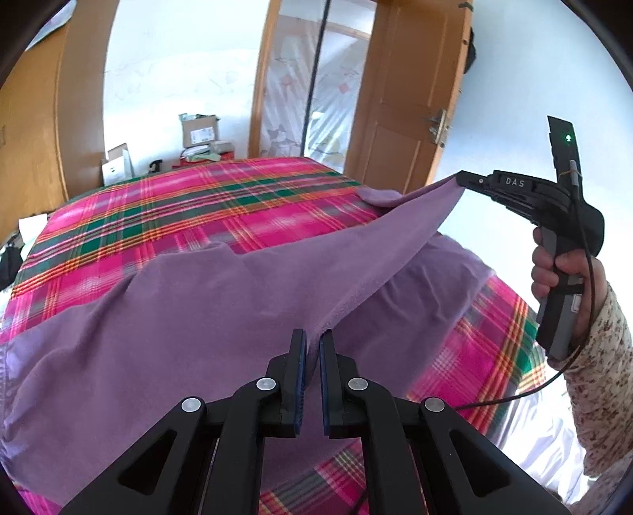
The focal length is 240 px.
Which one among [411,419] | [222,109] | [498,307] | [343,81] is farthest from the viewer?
[343,81]

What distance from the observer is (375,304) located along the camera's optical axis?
25.5 cm

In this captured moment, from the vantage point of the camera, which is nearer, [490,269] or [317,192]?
[490,269]

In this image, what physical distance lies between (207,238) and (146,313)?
0.495 feet

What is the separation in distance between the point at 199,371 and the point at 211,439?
4.49 inches

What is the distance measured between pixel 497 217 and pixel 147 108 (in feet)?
6.612

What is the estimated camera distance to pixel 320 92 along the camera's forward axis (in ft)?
4.893

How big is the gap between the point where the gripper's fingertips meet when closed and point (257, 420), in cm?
7.4

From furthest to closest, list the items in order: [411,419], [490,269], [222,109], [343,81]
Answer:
[343,81], [222,109], [490,269], [411,419]

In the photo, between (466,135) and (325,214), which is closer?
(325,214)

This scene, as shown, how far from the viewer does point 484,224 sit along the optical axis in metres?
1.055

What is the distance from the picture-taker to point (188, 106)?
1030 mm

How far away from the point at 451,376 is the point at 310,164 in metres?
0.629

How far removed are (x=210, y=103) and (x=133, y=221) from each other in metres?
1.213

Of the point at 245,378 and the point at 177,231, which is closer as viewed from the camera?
the point at 245,378

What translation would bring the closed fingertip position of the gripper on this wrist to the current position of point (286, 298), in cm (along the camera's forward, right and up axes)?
(8.6, -2.6, 1.1)

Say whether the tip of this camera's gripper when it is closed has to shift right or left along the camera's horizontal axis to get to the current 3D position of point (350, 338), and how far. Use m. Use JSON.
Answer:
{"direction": "right", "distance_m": 0.033}

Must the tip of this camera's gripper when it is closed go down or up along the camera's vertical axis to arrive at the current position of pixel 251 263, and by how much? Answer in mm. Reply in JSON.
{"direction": "up", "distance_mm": 44}

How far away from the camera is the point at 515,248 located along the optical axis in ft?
3.033

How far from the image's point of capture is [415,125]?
1.029m

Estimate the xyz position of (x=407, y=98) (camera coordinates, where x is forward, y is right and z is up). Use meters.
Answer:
(1.031, 0.514, 0.964)

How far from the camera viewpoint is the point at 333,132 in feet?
5.764

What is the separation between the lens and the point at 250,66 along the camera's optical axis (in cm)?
100.5

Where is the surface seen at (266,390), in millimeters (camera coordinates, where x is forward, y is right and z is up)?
(71, -16, -38)

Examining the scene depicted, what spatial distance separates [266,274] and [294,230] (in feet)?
0.429

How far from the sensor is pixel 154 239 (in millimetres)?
287

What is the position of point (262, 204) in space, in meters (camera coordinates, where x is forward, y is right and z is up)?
(0.403, -0.091, 0.116)
